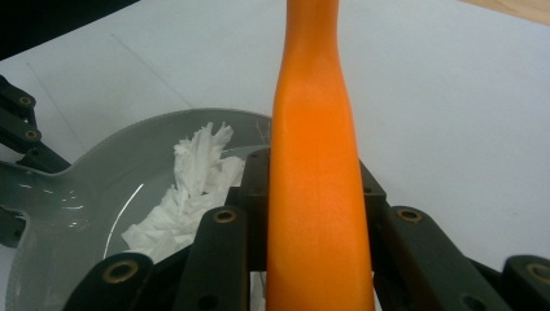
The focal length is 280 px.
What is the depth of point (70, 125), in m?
0.252
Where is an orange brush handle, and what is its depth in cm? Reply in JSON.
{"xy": [319, 280], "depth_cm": 6.3}
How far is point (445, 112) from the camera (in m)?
0.222
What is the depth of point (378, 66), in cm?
25.9
